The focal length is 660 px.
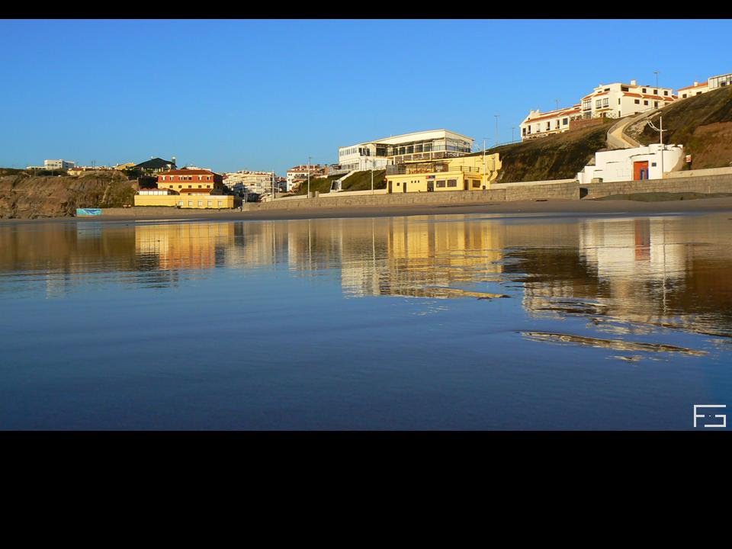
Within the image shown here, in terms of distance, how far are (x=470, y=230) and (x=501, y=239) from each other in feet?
15.9

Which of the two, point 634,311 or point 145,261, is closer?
point 634,311

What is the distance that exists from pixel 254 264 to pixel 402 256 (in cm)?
289

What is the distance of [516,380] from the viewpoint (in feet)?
12.6

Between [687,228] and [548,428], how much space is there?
1825cm

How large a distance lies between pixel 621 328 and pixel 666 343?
0.64m

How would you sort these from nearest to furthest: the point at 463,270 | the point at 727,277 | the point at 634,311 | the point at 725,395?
the point at 725,395 < the point at 634,311 < the point at 727,277 < the point at 463,270

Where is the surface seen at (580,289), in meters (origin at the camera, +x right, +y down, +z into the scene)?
(2.47, 0.17, 7.61)

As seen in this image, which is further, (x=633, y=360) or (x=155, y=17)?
(x=633, y=360)

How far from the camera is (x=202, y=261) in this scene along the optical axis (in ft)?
43.4

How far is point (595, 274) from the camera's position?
8.86 metres

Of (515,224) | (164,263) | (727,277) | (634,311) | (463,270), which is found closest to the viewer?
(634,311)

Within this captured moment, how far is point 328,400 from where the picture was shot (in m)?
3.46

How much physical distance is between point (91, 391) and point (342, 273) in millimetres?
6648

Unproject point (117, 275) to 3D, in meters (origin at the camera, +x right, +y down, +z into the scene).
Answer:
(-4.06, 0.02, 10.80)

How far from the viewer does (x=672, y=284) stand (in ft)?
25.1

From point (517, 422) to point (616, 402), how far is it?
633 millimetres

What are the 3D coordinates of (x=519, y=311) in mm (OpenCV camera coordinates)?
(1473, 355, 6348)

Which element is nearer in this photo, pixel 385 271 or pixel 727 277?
pixel 727 277

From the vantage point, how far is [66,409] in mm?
3381

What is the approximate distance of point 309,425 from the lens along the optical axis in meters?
3.00

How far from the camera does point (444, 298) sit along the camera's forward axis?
290 inches

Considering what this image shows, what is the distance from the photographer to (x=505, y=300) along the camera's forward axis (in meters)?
7.02
